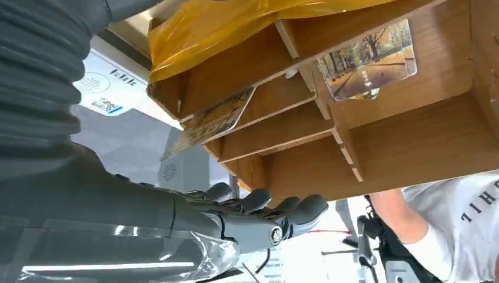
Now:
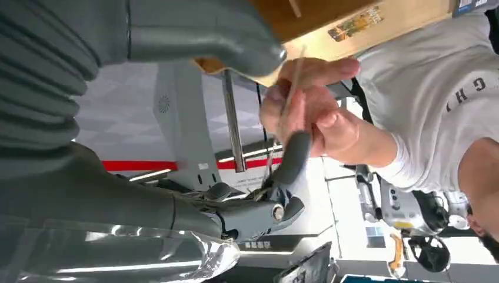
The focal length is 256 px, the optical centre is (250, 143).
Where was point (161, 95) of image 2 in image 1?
[168, 163]
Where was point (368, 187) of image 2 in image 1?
[371, 271]
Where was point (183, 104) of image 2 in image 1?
[189, 174]
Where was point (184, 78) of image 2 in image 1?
[193, 148]
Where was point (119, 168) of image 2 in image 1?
hidden
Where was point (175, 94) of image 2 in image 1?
[183, 163]
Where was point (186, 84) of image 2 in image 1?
[195, 153]
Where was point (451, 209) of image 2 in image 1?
out of view
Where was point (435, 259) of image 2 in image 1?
out of view
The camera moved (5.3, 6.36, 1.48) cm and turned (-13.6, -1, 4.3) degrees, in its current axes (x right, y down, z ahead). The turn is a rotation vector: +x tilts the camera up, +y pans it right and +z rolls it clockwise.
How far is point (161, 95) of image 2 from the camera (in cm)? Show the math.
Match in image 1: (168, 163)
Lens distortion: small
Corrected for the turn = (168, 163) rotated by (13.6, 1, -4.3) degrees = (172, 108)
Parallax in y = 108 − 95 = 13 px
Pixels from centre = 108 − 143 = -35 px
Depth = (focal length × move down − pixels from centre × move ahead) / parallax = (256 × 6.36 − (-35) × 1.48) / 13 = (1628.16 − (-51.8)) / 13 = 1679.96 / 13 = 129.2 cm
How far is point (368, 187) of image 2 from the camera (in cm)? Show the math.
Match in image 1: (371, 271)
Lens distortion: small
Corrected for the turn = (371, 271) rotated by (13.6, 1, -4.3) degrees = (373, 194)
Parallax in y = 194 − 187 = 7 px, too small to triangulate
Depth ≈ 184.3 cm
